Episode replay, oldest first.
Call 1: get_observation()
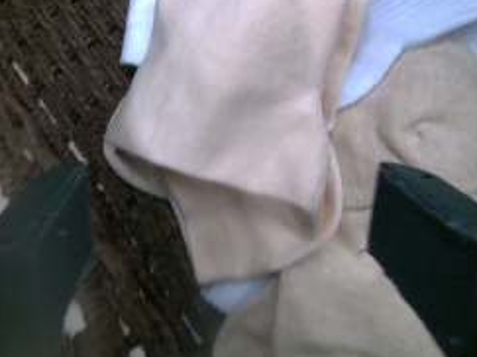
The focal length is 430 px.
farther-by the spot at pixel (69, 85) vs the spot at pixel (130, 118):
3.8 centimetres
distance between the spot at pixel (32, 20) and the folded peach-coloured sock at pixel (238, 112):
12.8 centimetres
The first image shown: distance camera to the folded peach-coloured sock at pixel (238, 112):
16.2 centimetres
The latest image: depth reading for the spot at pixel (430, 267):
8.2 centimetres
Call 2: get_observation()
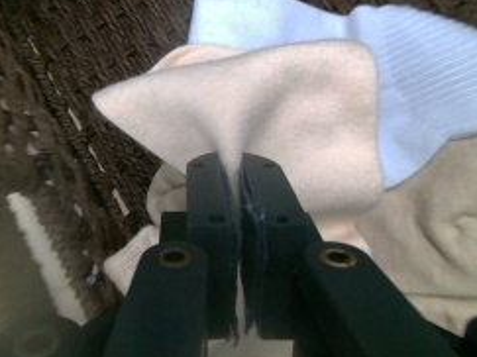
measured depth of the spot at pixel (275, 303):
8.2 centimetres
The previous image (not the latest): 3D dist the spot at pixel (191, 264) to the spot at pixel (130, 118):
7.3 centimetres
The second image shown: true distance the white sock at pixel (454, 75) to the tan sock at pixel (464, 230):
6.4 centimetres
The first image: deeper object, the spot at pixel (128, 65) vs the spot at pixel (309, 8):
the spot at pixel (128, 65)
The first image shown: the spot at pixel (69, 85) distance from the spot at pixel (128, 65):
3.1 centimetres
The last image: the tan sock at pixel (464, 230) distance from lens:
16.9 centimetres
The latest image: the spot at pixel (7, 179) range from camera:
13.8 centimetres
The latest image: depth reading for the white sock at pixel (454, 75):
18.5 centimetres
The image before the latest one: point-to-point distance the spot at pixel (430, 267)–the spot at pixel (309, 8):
11.9 centimetres
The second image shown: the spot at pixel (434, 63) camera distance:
18.7 centimetres
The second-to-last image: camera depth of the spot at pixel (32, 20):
20.6 centimetres
